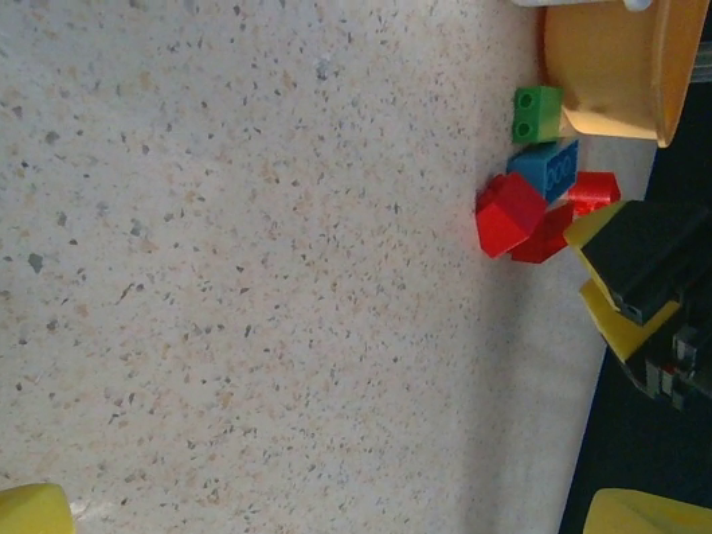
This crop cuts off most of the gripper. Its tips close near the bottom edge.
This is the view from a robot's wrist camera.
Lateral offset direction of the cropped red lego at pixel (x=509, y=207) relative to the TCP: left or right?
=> right
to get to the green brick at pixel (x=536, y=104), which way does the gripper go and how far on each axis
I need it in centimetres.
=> right by 12.0cm / up by 4.8cm / forward by 26.1cm
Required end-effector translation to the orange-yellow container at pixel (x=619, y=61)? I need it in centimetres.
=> right by 16.2cm / up by 7.1cm / forward by 25.9cm
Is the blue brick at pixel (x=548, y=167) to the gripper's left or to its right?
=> right
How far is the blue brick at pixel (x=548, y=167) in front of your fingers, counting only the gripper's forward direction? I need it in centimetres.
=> 26.1cm
